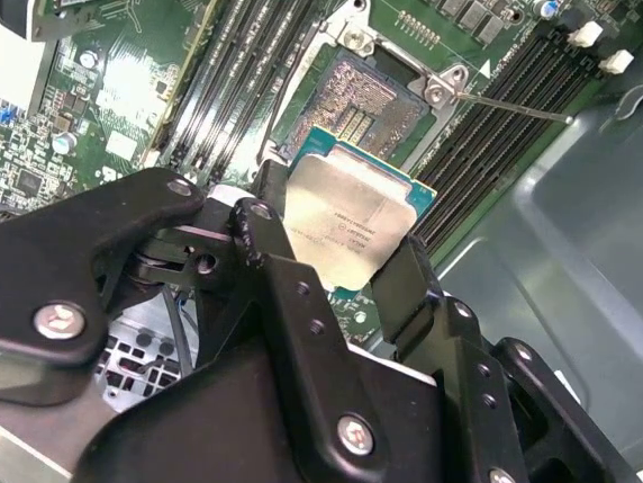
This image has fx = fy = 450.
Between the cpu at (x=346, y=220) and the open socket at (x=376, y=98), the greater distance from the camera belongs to the open socket.
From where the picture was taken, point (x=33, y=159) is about 9 inches away.
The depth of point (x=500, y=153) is 9 inches.
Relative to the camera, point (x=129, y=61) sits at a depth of 8 inches.
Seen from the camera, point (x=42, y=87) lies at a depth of 8 inches.
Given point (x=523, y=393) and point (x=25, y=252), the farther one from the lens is point (x=523, y=393).
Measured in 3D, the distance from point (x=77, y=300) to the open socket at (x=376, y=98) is 7 inches.
